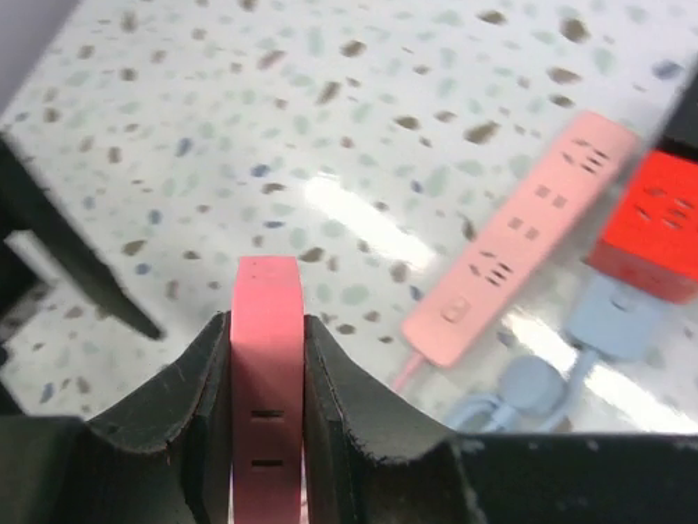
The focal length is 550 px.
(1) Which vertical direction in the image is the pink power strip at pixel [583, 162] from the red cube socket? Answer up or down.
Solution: up
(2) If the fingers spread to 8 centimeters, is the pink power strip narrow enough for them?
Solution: yes
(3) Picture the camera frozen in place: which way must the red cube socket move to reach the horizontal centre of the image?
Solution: left
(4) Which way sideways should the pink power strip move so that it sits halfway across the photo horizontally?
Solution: left
